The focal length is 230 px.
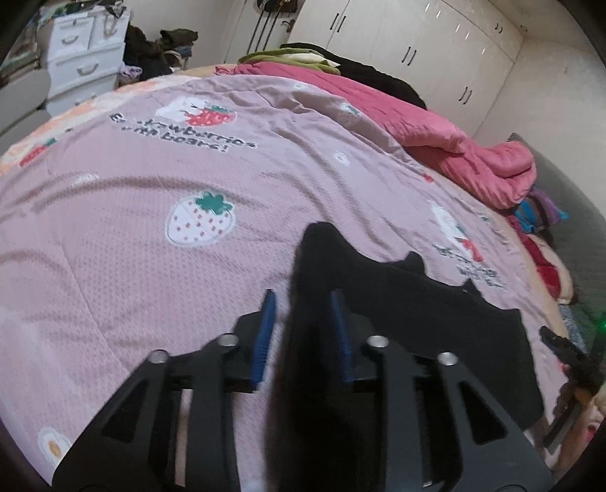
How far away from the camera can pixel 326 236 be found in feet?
0.648

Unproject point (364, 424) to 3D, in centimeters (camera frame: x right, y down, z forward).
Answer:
(3.6, 10.8, 10.2)

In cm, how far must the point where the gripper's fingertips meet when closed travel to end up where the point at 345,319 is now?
4.3

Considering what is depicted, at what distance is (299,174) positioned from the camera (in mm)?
301

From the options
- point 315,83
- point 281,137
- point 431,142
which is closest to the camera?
point 281,137

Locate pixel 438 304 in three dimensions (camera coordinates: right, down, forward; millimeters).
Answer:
(156, 73, 229)

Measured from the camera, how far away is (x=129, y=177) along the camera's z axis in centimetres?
18.7

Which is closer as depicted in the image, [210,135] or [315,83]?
[210,135]

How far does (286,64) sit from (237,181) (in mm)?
845

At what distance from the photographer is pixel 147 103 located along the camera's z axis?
32.0cm

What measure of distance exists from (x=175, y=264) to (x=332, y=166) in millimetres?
277

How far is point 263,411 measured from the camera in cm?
11.6

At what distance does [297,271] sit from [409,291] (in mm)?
122

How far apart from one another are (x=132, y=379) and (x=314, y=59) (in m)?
1.149

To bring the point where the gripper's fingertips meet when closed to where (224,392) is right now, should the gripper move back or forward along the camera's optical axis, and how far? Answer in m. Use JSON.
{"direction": "back", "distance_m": 0.078}

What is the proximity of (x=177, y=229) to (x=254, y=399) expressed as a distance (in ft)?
0.483

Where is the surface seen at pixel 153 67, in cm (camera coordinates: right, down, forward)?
(-93.1, -108.3, 91.8)

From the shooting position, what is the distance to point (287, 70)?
651mm

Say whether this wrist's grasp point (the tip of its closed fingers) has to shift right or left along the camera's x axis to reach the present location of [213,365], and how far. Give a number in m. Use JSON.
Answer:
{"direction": "left", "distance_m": 0.028}

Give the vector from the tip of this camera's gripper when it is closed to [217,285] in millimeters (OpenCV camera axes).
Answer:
(-62, -2, 32)

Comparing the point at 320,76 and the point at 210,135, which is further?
the point at 320,76

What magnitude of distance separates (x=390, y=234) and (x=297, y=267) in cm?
17.1

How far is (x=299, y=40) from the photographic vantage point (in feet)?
5.656

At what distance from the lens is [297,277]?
0.618 feet

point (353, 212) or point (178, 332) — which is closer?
point (178, 332)

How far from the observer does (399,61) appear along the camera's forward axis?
172.5cm

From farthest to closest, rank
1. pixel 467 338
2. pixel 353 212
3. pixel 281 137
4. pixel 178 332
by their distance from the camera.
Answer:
pixel 281 137 → pixel 353 212 → pixel 467 338 → pixel 178 332
